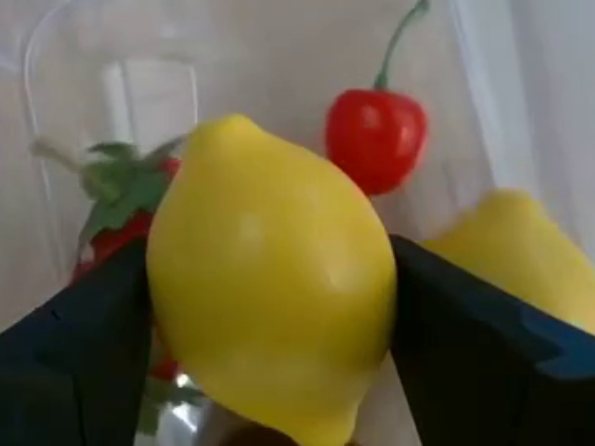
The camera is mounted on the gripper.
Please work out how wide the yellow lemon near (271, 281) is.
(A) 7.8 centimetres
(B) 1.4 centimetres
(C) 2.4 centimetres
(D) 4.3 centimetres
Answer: (D) 4.3 centimetres
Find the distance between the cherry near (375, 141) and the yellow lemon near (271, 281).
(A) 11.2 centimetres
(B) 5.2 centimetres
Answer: (B) 5.2 centimetres
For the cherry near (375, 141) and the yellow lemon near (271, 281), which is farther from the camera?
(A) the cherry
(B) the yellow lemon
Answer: (A) the cherry
